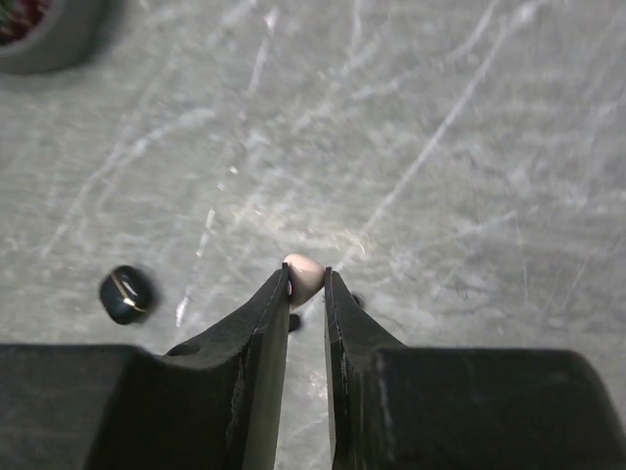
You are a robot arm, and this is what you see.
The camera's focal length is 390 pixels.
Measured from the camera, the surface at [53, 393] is 1.2 inches away.
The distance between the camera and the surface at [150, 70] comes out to 16.7 inches.
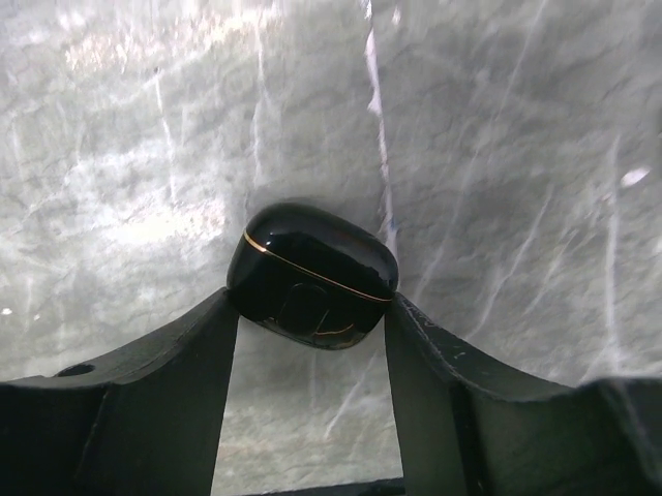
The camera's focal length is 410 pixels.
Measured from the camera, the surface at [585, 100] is 5.0 inches away.
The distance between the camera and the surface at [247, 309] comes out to 4.7 inches.
